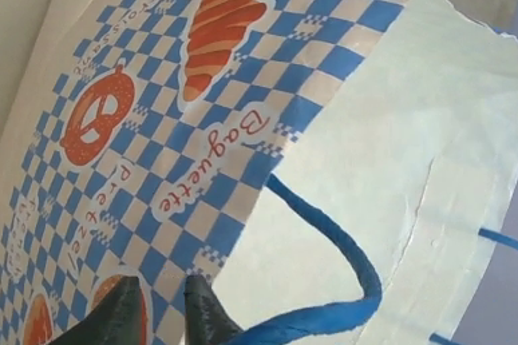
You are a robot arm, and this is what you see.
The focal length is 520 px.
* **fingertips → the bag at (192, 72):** 86 mm
